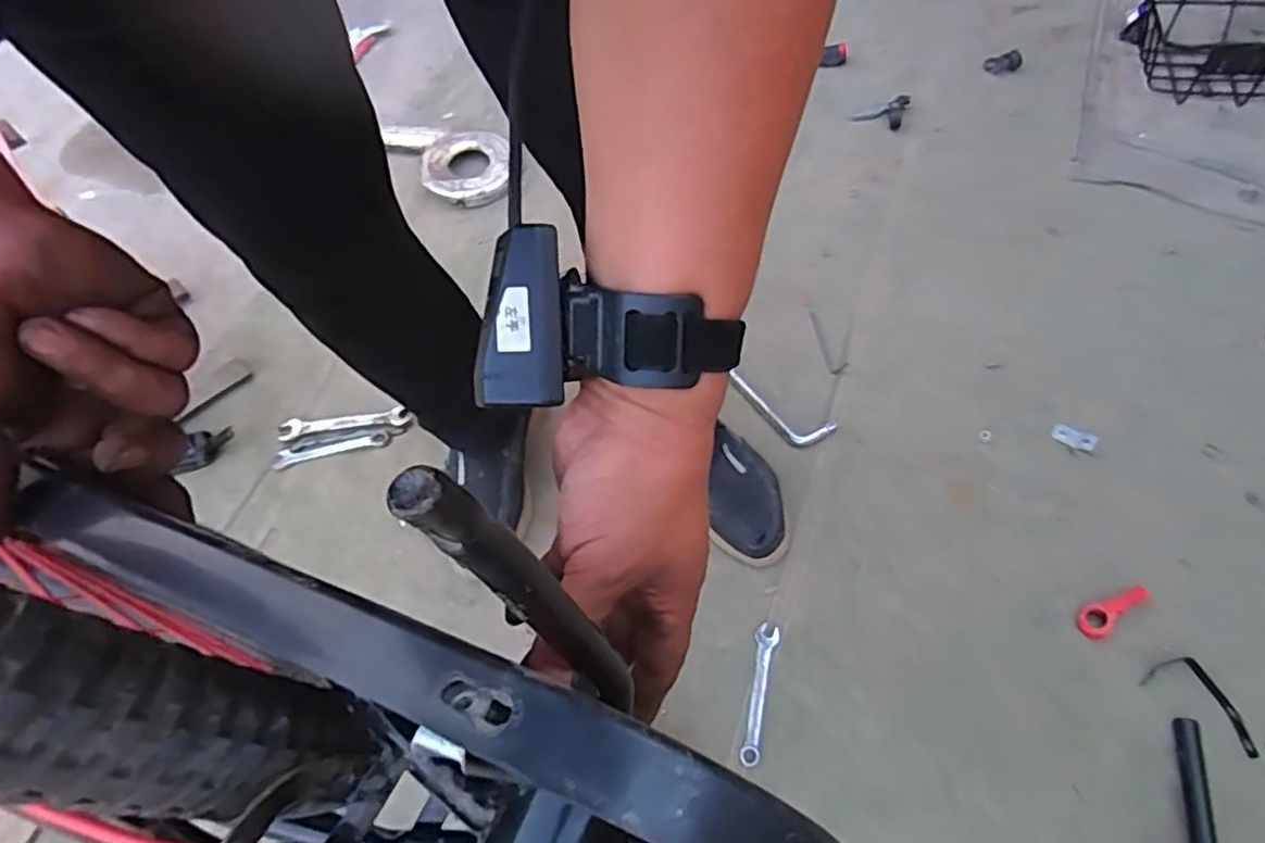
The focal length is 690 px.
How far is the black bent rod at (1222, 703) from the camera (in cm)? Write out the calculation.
Edges: (1142, 676), (1259, 756)
Physical span across the line of sight ≈ 14.3 cm
Apparent span = √((1259 - 1142)² + (756 - 676)²) = 142 px
Depth = focal length · physical span / apparent span = 690 · 14.3 / 142 = 69.5 cm
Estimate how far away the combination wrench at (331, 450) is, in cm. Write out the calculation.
Edges: (272, 464), (394, 435)
Physical span across the line of sight ≈ 16.9 cm
Apparent span = √((394 - 272)² + (464 - 435)²) = 125 px
Depth = focal length · physical span / apparent span = 690 · 16.9 / 125 = 93.3 cm
